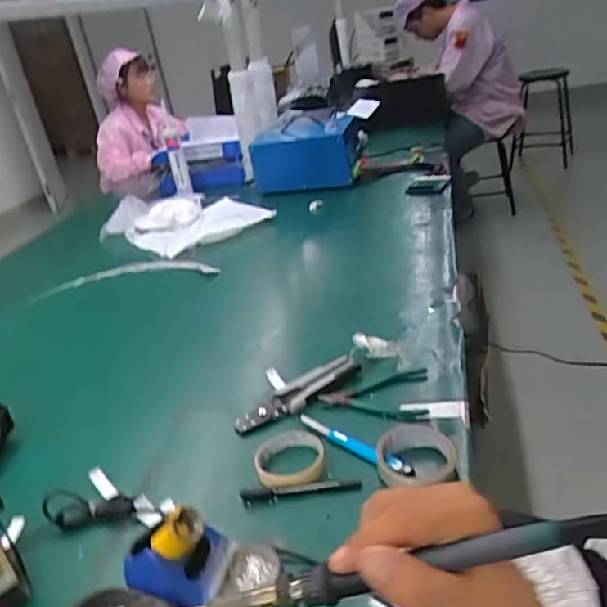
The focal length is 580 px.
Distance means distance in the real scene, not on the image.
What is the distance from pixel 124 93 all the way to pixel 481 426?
1.673m

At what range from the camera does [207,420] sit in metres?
0.770

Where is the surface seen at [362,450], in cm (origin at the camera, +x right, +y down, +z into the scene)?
(7.1, 17.6, 70.0)

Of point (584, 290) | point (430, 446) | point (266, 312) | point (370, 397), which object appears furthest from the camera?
point (584, 290)

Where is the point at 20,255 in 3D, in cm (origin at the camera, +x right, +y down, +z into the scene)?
(-68.0, -11.5, 140.2)

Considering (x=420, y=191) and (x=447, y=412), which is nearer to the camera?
(x=447, y=412)

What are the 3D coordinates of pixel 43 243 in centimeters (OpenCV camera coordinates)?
(-66.7, -15.4, 149.7)

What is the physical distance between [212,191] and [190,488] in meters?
1.248

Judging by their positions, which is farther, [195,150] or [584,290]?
[584,290]

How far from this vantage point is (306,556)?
1.912 ft

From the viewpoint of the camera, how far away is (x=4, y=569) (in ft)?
1.801

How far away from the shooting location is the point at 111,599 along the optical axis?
0.556 meters

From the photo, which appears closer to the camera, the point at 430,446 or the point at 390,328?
the point at 430,446

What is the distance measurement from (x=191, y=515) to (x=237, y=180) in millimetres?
1412

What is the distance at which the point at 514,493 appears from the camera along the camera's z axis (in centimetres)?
168.4

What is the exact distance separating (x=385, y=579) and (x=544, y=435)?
153.7 cm

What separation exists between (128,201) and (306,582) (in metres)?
1.469

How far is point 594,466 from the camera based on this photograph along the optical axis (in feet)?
5.522

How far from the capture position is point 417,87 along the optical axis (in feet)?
8.687

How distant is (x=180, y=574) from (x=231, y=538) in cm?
6.7

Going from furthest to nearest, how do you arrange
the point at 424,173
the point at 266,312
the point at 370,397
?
the point at 424,173 → the point at 266,312 → the point at 370,397

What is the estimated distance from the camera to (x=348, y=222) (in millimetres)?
1425

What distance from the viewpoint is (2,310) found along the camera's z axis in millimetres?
1210
